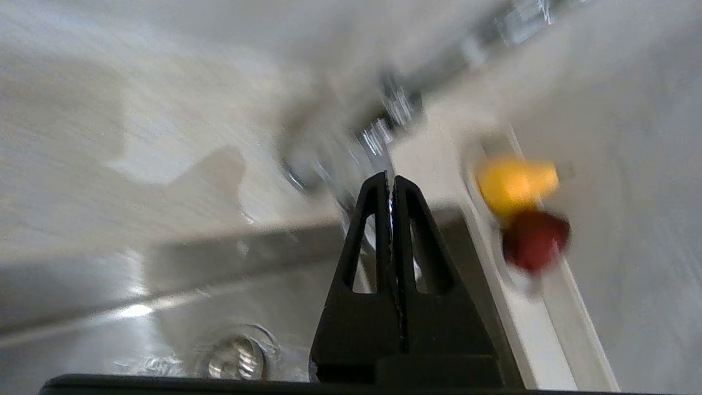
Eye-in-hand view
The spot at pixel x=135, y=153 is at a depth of 23.3 cm.
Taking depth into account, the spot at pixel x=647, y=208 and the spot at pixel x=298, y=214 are 45.4 cm apart.
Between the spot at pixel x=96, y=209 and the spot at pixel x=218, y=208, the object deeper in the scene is the spot at pixel x=218, y=208.
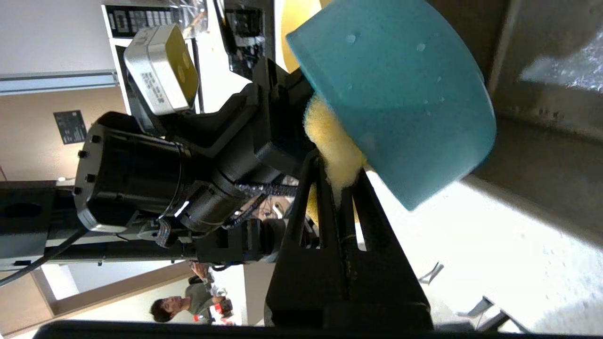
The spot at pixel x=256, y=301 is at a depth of 168.4 cm.
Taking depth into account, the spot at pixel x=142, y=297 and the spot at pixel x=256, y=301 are 307.8 cm apart.
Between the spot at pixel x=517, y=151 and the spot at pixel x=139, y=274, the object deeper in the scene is the spot at pixel x=139, y=274.
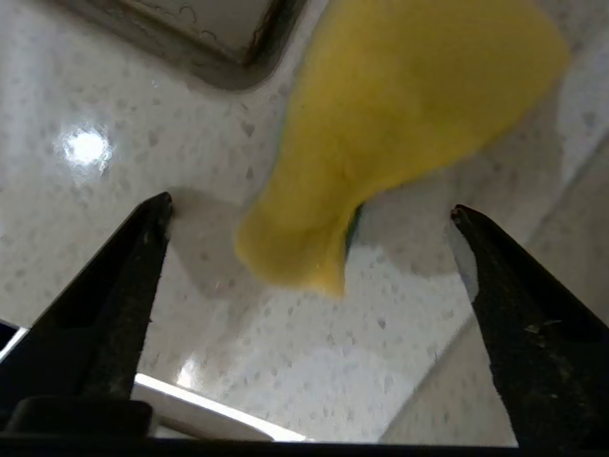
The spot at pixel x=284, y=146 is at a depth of 13.0 cm.
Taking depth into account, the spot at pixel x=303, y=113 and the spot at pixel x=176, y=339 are 9.2 cm apart.
